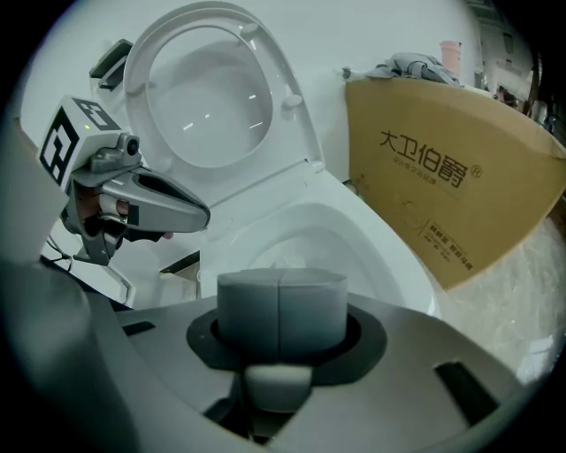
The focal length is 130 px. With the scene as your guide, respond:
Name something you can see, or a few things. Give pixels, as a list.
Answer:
- brown cardboard box (451, 176)

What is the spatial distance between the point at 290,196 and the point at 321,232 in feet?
0.412

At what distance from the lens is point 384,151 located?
44.6 centimetres

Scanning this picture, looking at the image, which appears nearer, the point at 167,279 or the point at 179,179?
the point at 179,179

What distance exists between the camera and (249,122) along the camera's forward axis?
0.248 m

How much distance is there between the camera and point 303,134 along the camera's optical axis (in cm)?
28.2

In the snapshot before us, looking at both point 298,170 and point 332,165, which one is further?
point 332,165

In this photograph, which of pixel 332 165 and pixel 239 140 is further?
pixel 332 165

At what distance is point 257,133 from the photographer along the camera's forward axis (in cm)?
25.1

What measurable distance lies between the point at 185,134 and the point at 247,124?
141 millimetres

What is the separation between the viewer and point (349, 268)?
11.35 inches

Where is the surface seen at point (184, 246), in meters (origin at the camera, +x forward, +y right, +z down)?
(0.741, -0.660, 0.155)

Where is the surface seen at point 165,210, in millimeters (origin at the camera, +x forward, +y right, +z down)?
(92, -104, -11)

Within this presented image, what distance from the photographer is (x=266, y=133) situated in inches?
9.60

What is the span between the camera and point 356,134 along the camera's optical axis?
0.543 meters

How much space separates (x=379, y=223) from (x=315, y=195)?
0.144 metres

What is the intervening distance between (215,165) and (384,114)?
0.588 metres

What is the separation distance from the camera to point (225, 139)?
253 millimetres
